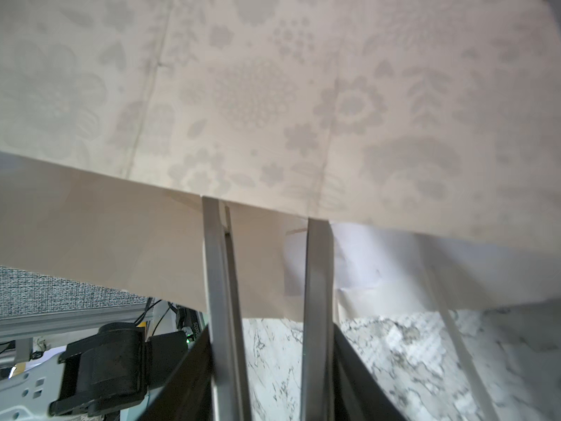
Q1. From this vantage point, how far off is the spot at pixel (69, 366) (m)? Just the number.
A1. 0.272

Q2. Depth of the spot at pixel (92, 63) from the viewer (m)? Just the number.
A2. 0.068

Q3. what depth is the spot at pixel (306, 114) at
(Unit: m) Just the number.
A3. 0.061

